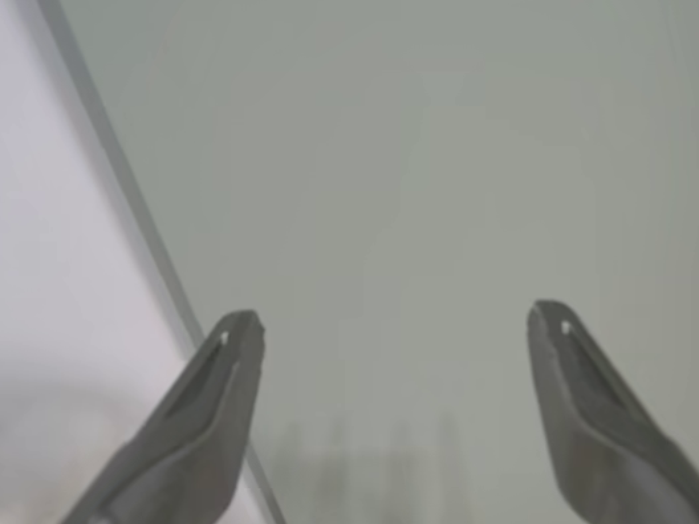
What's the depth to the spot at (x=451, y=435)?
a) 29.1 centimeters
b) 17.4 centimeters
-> a)
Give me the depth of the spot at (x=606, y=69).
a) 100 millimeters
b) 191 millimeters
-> b)
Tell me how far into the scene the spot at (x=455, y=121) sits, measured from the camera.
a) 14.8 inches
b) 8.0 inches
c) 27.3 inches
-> b)
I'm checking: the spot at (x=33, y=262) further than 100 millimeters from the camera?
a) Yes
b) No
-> a)
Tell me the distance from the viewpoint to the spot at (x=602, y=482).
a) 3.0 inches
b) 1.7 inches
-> a)
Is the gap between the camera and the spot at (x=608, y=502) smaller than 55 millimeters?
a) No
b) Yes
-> a)
